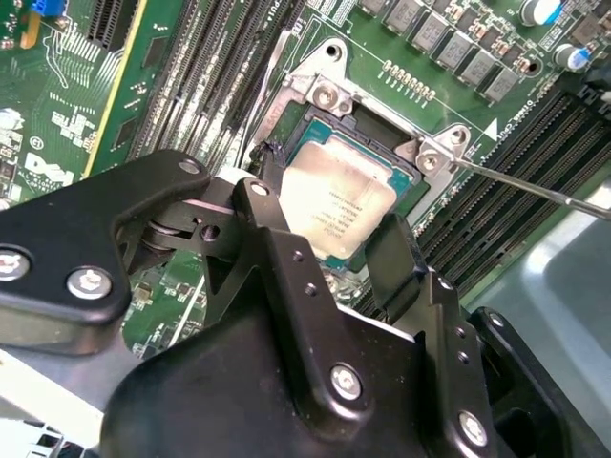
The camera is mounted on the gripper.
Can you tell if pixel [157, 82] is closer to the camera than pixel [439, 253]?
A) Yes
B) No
A
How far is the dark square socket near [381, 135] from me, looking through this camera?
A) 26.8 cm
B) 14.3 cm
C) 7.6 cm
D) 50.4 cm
B
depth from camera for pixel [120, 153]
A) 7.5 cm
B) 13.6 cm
B
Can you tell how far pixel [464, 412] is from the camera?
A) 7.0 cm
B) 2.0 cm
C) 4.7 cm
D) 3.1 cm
A
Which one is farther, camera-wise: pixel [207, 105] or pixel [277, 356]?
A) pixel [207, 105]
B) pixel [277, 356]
A
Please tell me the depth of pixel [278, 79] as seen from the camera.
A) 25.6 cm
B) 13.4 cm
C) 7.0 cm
B
